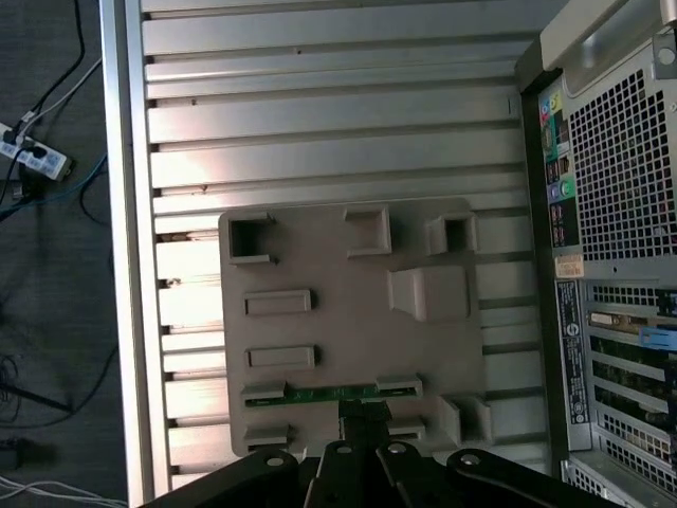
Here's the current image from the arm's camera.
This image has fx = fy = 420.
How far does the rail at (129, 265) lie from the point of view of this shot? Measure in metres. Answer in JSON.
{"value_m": 0.36}
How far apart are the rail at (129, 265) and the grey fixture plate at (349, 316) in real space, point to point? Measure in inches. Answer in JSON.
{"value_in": 8}
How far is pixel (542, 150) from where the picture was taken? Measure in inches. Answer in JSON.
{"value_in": 14}
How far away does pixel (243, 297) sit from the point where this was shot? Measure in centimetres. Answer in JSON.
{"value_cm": 34}
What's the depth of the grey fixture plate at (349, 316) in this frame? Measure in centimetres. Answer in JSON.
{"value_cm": 35}
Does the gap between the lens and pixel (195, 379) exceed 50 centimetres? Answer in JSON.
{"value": false}
